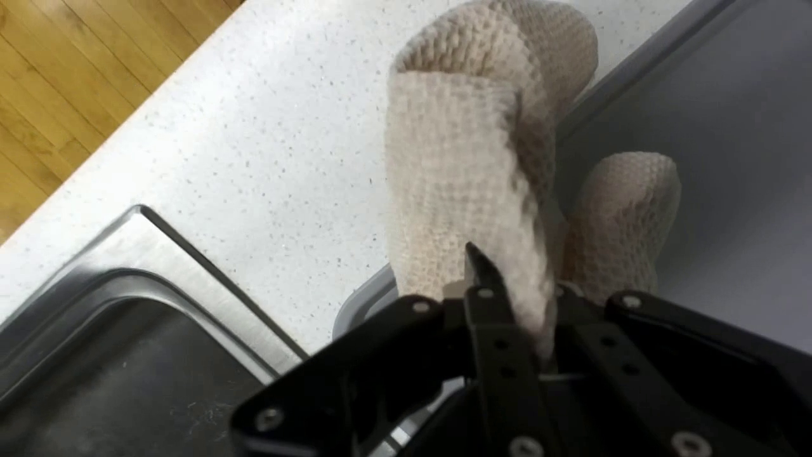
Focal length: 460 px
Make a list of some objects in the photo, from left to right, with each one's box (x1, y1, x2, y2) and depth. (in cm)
1. stainless steel sink: [0, 207, 306, 457], 50.5 cm
2. gray plastic tray: [334, 0, 812, 352], 29.9 cm

